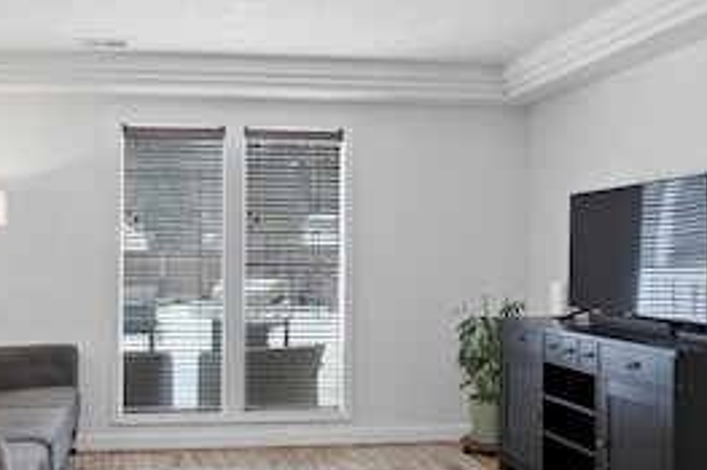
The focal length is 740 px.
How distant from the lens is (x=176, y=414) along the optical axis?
464 centimetres

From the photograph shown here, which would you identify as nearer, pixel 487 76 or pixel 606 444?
pixel 606 444

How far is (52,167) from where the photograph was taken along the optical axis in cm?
449

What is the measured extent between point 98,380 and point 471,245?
2.67 m

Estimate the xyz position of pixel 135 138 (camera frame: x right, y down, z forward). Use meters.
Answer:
(-1.44, -0.63, 4.68)

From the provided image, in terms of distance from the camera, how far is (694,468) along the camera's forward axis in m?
3.11

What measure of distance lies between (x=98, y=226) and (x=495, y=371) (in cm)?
268

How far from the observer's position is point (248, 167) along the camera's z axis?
4.89m

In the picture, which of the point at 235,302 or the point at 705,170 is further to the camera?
the point at 235,302

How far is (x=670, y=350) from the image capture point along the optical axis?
124 inches

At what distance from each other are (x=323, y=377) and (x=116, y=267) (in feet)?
5.15

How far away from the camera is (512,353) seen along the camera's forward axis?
442 cm

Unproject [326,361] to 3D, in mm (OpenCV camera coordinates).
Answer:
(-213, 863, 4989)

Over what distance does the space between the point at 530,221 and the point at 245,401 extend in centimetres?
230

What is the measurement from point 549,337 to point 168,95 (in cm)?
264

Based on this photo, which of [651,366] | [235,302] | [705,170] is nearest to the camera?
[651,366]

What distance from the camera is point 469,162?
5.29 meters

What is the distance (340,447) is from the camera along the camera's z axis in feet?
15.9

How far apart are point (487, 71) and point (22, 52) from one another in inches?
115

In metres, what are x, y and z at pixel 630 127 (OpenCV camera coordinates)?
(1.44, -0.57, 4.34)

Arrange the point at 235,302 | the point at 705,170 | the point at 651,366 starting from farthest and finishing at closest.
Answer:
1. the point at 235,302
2. the point at 705,170
3. the point at 651,366

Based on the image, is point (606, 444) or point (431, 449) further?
point (431, 449)

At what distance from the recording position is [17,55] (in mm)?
4182
